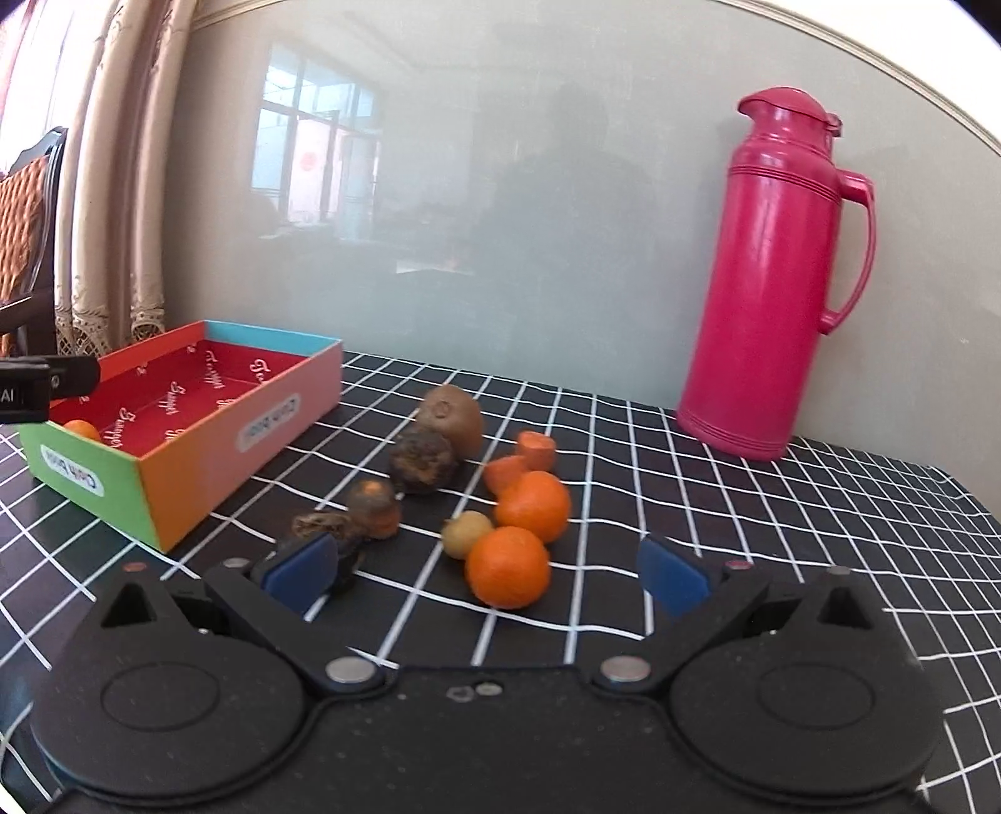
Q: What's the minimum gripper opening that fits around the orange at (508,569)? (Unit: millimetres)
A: 40 mm.
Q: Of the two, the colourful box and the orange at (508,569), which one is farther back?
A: The colourful box.
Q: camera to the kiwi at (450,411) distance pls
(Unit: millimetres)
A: 316 mm.
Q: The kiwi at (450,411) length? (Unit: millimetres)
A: 51 mm.
